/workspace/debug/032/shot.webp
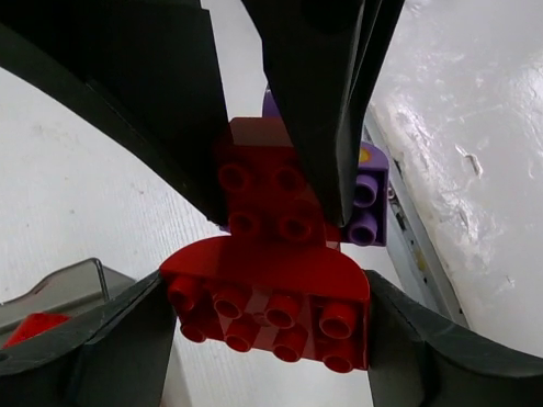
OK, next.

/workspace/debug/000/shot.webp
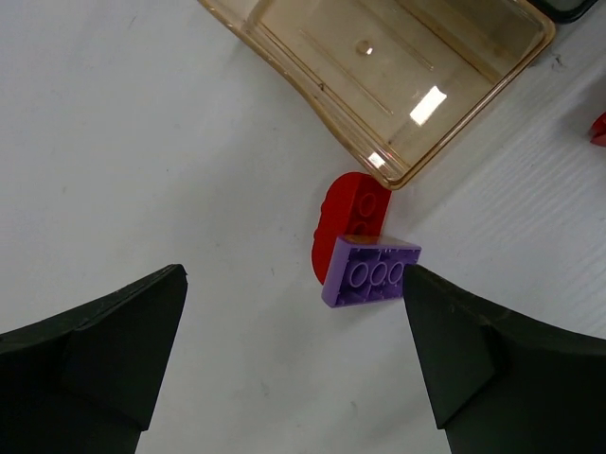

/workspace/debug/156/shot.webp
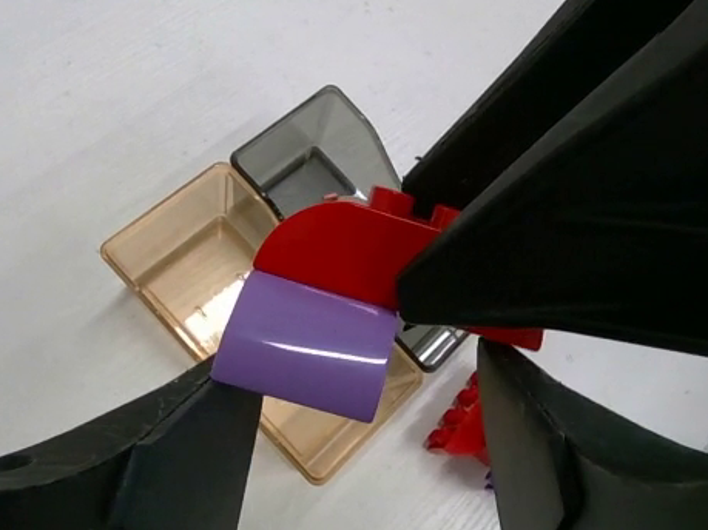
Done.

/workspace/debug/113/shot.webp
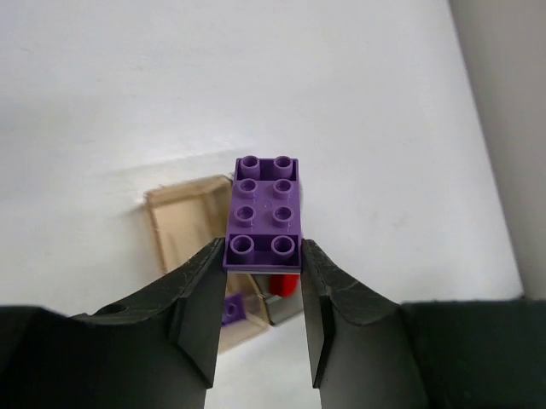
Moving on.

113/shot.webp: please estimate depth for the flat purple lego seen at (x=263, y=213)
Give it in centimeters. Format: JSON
{"answer_cm": 15}
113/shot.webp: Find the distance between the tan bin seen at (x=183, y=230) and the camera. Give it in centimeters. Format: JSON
{"answer_cm": 36}
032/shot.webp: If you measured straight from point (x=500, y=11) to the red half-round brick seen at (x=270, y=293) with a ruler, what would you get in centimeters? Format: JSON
{"answer_cm": 39}
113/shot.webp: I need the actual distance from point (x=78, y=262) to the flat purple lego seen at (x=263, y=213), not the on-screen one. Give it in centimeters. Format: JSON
{"answer_cm": 25}
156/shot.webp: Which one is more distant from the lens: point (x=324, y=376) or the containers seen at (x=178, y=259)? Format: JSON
{"answer": "containers seen at (x=178, y=259)"}
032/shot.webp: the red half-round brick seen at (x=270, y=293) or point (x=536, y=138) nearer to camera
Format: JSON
{"answer": "red half-round brick seen at (x=270, y=293)"}
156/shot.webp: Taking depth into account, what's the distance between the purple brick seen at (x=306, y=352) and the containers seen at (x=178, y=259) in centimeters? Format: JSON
{"answer_cm": 27}
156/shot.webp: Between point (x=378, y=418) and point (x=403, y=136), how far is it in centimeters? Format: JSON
{"answer_cm": 20}
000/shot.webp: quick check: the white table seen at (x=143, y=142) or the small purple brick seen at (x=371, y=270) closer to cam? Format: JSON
{"answer": "small purple brick"}
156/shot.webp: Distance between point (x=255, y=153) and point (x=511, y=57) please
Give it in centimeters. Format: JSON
{"answer_cm": 24}
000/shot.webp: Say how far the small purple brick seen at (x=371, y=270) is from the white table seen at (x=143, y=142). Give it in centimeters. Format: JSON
{"answer_cm": 20}
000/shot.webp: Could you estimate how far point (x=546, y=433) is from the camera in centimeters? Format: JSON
{"answer_cm": 6}
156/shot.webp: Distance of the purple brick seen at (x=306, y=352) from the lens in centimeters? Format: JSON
{"answer_cm": 11}
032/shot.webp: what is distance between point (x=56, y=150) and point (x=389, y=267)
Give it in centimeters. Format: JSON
{"answer_cm": 31}
